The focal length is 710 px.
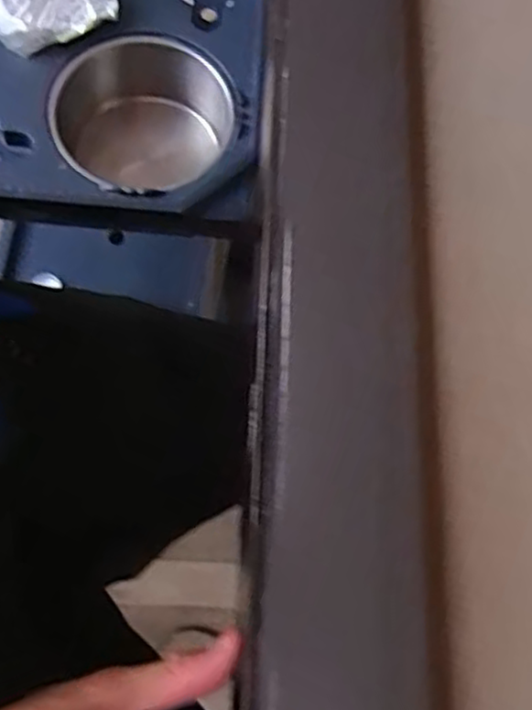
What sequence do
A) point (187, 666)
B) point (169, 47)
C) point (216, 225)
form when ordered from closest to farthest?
point (187, 666) < point (216, 225) < point (169, 47)

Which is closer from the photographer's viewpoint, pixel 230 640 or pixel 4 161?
pixel 230 640

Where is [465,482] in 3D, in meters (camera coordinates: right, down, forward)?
(0.081, 0.051, 0.297)

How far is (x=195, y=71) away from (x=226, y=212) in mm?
180

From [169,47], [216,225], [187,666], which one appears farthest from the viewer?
[169,47]

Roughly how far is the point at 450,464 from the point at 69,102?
56.3 cm

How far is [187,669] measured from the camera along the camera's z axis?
0.298 m

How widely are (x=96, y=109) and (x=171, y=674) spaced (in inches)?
22.18

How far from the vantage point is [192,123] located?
74.7 centimetres

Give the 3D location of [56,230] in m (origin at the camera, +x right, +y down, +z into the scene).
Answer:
(-0.313, -0.186, 1.042)

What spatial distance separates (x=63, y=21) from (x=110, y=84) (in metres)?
0.073

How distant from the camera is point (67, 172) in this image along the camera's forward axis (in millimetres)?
640

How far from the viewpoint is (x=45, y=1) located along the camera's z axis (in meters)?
0.655

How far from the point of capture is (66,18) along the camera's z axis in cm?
67.0

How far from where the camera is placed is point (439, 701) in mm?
263

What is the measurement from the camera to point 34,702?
0.301 meters

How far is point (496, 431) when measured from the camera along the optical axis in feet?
0.994

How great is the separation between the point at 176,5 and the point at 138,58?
67mm

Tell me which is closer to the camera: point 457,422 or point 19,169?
point 457,422

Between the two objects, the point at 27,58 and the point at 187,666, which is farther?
the point at 27,58

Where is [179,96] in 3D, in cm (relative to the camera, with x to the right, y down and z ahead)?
(-9.1, -27.4, 74.4)

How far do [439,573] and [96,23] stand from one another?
61.5 centimetres

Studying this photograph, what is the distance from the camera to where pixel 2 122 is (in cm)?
65.8
